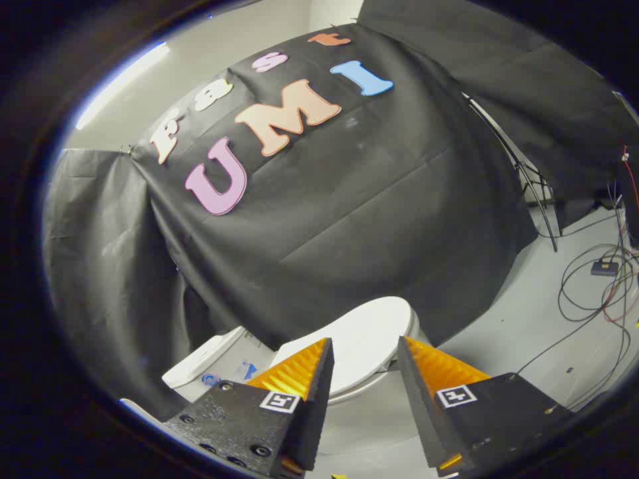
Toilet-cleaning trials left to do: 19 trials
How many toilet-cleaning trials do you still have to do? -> I have 19 trials left to do.
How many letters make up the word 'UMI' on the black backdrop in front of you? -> There are three letters in that word.
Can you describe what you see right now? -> I see a white toilet between my gripper's two fingers, with a black cloth backdrop behind it bearing colourful letters, and loose cables on the pale floor to the right.
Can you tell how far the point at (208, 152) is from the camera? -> ~75.4 cm
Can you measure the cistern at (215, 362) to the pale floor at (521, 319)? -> ~77.8 cm
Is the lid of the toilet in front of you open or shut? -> The toilet lid is shut.
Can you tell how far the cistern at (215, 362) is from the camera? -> ~37.4 cm
